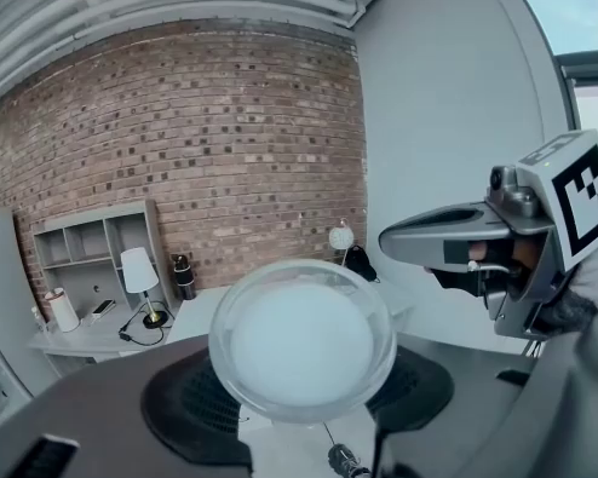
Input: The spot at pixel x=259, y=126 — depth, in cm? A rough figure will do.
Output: The spot at pixel x=259, y=126 sits about 95 cm away.
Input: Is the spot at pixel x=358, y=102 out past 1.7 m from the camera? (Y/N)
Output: N
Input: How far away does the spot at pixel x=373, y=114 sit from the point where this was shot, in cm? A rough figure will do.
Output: It's roughly 107 cm from the lens.
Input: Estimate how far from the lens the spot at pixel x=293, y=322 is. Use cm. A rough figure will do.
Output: 6 cm.
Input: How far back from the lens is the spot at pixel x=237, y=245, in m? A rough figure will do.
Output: Roughly 1.07 m.
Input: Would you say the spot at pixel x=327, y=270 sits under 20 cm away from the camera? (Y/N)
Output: Y
